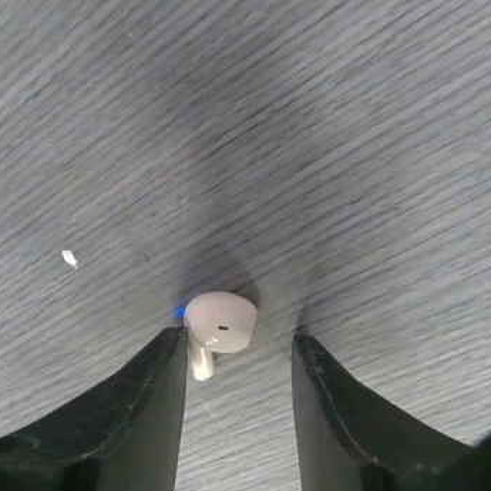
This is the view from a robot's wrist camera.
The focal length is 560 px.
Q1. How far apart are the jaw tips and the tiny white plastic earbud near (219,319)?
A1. 11 mm

